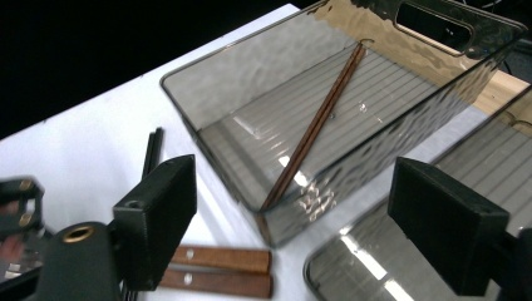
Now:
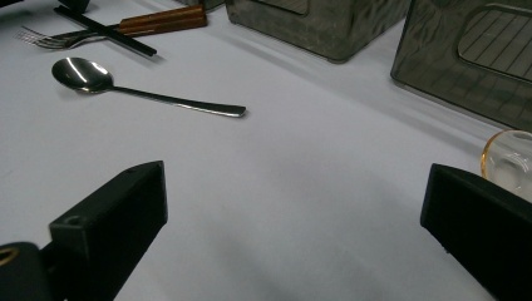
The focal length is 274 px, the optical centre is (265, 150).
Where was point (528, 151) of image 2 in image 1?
out of view
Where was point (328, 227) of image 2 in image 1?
out of view
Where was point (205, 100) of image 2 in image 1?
out of view
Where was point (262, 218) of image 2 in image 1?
out of view
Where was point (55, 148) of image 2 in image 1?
out of view
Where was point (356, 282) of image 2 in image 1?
out of view
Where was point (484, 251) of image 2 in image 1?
on the gripper
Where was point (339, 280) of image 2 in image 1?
out of view
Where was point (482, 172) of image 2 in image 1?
out of view
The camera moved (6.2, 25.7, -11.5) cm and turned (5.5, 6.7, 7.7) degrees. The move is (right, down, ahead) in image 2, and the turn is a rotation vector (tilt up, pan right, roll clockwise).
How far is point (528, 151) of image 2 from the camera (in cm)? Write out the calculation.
Same point in image 1: out of view, so can't triangulate
Depth by eye ≈ 15.2 cm
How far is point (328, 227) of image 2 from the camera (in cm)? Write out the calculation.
Same point in image 1: out of view, so can't triangulate
Depth by eye ≈ 13.5 cm
